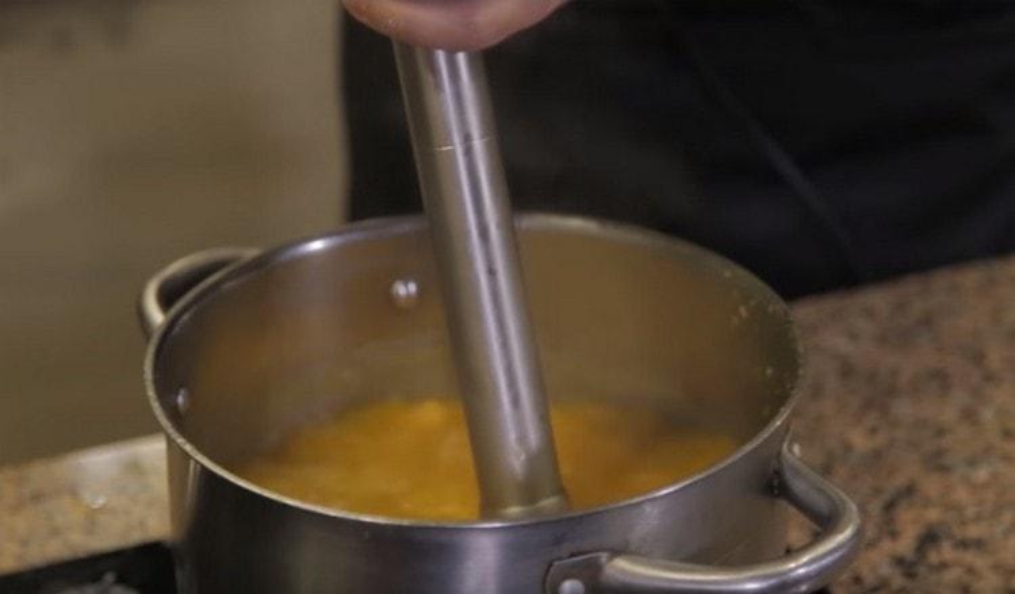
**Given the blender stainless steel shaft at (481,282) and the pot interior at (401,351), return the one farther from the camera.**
Probably the pot interior.

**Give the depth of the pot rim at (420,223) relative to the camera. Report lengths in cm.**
Looks like 106.8 cm.

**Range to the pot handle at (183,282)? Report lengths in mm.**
The depth is 1090 mm.

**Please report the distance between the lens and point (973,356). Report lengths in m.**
Depth: 1.218 m.

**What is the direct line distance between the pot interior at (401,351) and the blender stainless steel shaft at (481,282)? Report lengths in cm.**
About 19.2 cm.

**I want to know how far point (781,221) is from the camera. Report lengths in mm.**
I'd say 1310 mm.

